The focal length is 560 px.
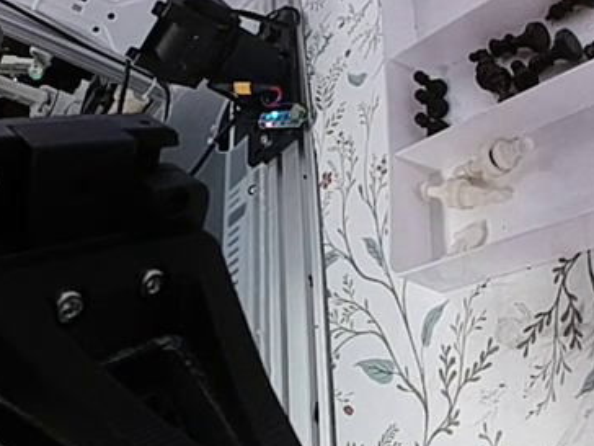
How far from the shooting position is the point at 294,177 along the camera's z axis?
18.51 inches

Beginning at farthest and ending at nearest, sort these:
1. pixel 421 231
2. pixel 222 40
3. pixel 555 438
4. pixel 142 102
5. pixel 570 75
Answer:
pixel 142 102, pixel 222 40, pixel 421 231, pixel 570 75, pixel 555 438

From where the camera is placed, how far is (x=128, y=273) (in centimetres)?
11.6

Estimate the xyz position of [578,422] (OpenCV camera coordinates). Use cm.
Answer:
(12.8, 8.6, 21.7)

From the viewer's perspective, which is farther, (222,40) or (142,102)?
(142,102)

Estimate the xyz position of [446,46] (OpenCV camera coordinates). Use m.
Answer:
(0.099, -0.118, 0.352)

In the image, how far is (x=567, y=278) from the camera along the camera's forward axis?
249 mm

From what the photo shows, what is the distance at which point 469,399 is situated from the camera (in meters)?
0.267

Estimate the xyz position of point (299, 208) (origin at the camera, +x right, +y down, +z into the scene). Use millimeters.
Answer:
(2, -12, 448)

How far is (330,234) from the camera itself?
15.97 inches

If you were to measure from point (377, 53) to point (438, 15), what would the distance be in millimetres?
62

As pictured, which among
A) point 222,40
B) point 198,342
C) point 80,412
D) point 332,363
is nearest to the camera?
point 80,412

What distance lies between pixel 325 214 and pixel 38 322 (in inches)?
13.03

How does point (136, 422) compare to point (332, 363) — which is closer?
point (136, 422)

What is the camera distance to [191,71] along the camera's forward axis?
47.9 cm

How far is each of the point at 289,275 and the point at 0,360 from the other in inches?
13.29

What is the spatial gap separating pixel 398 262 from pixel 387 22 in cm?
19.4

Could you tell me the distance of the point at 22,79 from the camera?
4.096 feet

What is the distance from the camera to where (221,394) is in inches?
4.39

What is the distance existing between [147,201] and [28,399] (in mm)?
53

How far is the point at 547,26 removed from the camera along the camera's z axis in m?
0.305

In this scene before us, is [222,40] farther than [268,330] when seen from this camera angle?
Yes

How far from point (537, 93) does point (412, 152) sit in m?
0.086
